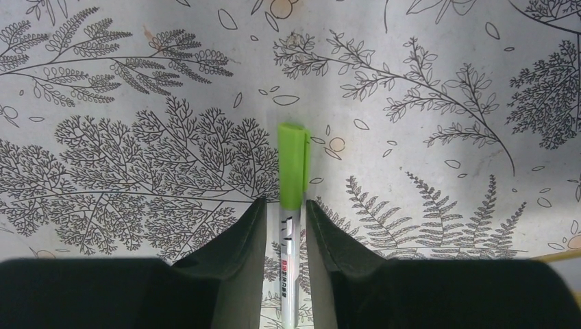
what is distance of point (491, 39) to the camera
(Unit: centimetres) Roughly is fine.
About 12 cm.

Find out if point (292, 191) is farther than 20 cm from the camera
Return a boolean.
false

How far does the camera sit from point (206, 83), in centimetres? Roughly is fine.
I'd estimate 12 cm.

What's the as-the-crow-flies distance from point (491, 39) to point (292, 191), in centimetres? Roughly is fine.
Approximately 11 cm.

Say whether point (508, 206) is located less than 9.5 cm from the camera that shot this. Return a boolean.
false

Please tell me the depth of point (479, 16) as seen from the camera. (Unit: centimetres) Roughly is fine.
Point (479, 16) sits about 11 cm away.

